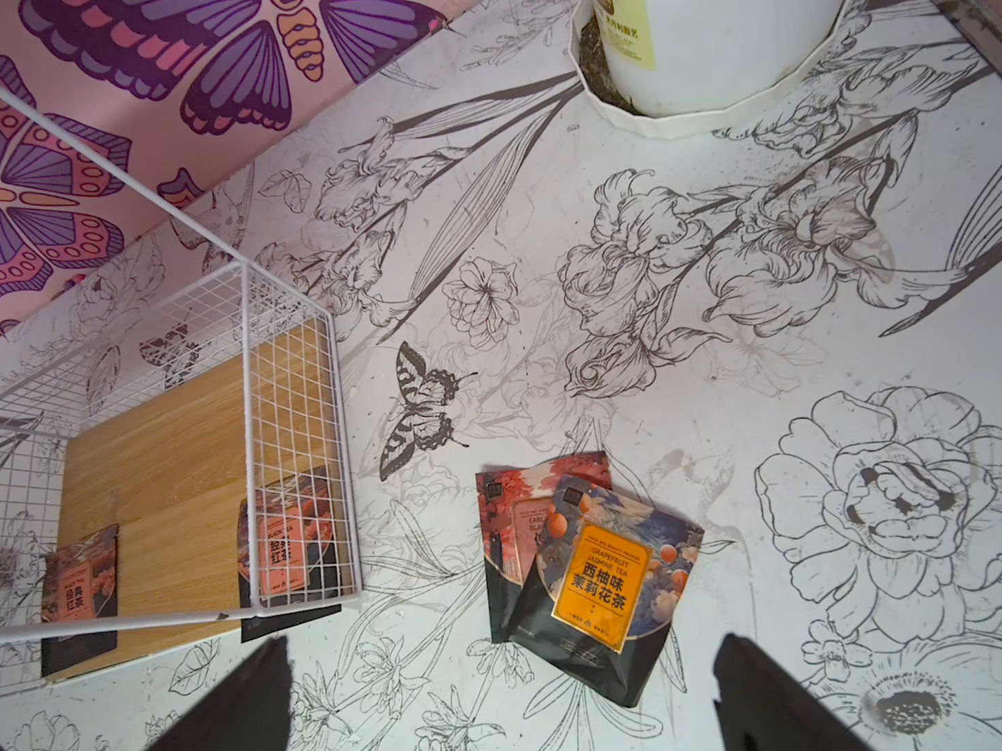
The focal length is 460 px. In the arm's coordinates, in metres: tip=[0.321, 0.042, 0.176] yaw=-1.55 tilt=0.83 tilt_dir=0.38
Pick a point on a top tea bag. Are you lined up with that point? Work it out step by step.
Top tea bag: pixel (602, 587)
Going straight down, the gripper lands at: (617, 605)
Error right in the image ≈ -0.007 m
Error up in the image ≈ 0.008 m
Image right, in the arm's axes = (cos(yaw), sin(yaw)) = (cos(-1.55), sin(-1.55)) = (0.021, -1.000)
Image up, in the arm's axes = (-sin(yaw), cos(yaw)) = (1.000, 0.021)
Move = error right × image right + error up × image up = -0.007 × (0.021, -1.000) + 0.008 × (1.000, 0.021) = (0.008, 0.007) m
Target = tip + move = (0.321, 0.042) + (0.008, 0.007) = (0.329, 0.049) m
Distance to move = √(0.008² + 0.007²) = 0.011 m
Lined up (within 0.02 m)? 0.011 < 0.02, so yes
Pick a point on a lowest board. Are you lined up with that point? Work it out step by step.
Lowest board: pixel (177, 464)
Going straight down, the gripper lands at: (617, 605)
Error right in the image ≈ -0.337 m
Error up in the image ≈ 0.086 m
Image right, in the arm's axes = (cos(yaw), sin(yaw)) = (cos(-1.55), sin(-1.55)) = (0.021, -1.000)
Image up, in the arm's axes = (-sin(yaw), cos(yaw)) = (1.000, 0.021)
Move = error right × image right + error up × image up = -0.337 × (0.021, -1.000) + 0.086 × (1.000, 0.021) = (0.079, 0.339) m
Target = tip + move = (0.321, 0.042) + (0.079, 0.339) = (0.400, 0.381) m
Distance to move = √(0.079² + 0.339²) = 0.348 m
Lined up (within 0.02 m)? 0.348 ≥ 0.02, so no
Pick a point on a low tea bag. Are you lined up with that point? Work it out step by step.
Low tea bag: pixel (79, 593)
Going straight down, the gripper lands at: (617, 605)
Error right in the image ≈ -0.412 m
Error up in the image ≈ -0.006 m (measured in the arm's xy plane; from this camera angle, the point appears above the landing spot)
Image right, in the arm's axes = (cos(yaw), sin(yaw)) = (cos(-1.55), sin(-1.55)) = (0.021, -1.000)
Image up, in the arm's axes = (-sin(yaw), cos(yaw)) = (1.000, 0.021)
Move = error right × image right + error up × image up = -0.412 × (0.021, -1.000) + (-0.006) × (1.000, 0.021) = (-0.015, 0.412) m
Target = tip + move = (0.321, 0.042) + (-0.015, 0.412) = (0.306, 0.454) m
Distance to move = √((-0.015)² + 0.412²) = 0.412 m
Lined up (within 0.02 m)? 0.412 ≥ 0.02, so no
